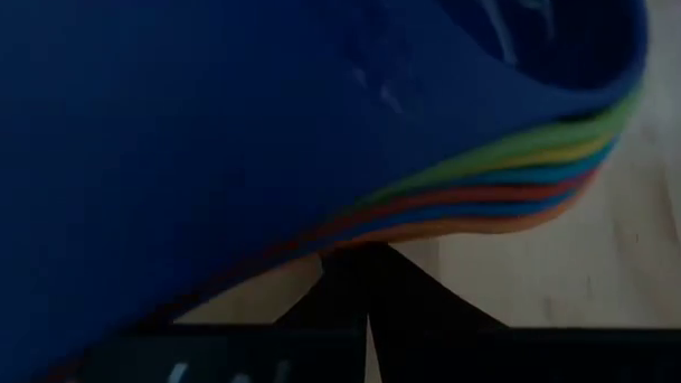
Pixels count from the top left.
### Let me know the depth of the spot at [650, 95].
Maybe 21.7 cm.

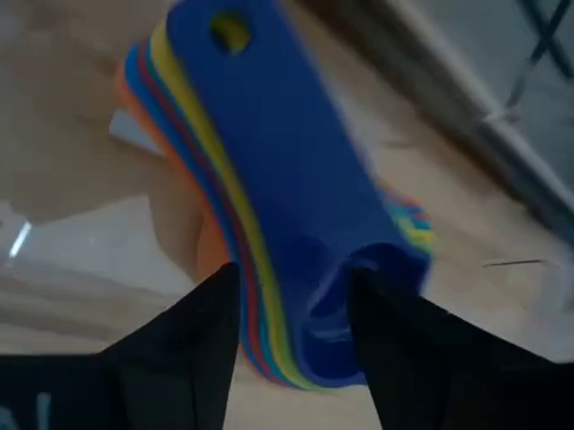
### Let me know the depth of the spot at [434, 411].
Maybe 6.5 cm.

